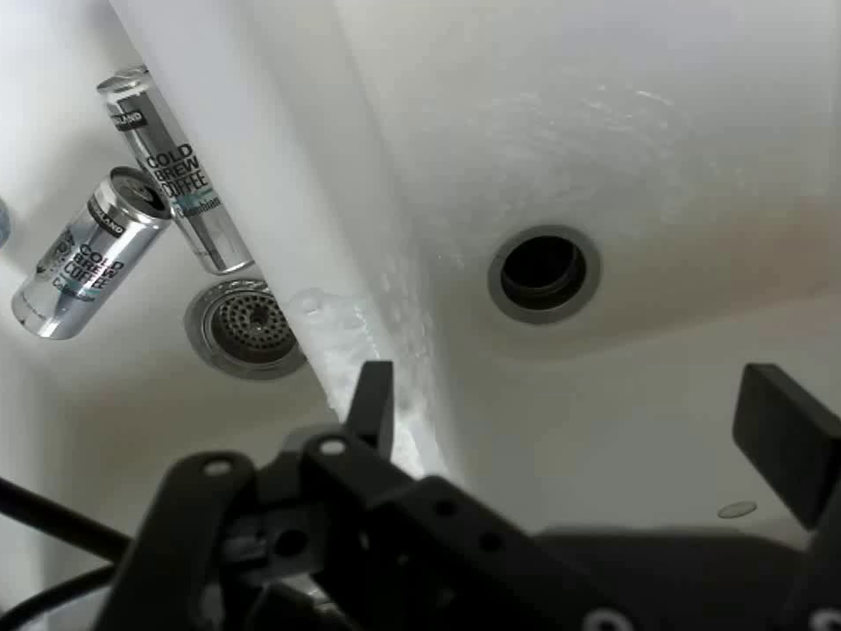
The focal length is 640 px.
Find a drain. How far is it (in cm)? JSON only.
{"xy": [239, 334], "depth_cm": 62.8}
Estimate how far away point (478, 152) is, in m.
0.577
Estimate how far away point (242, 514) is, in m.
0.103
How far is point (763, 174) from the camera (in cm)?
59.8
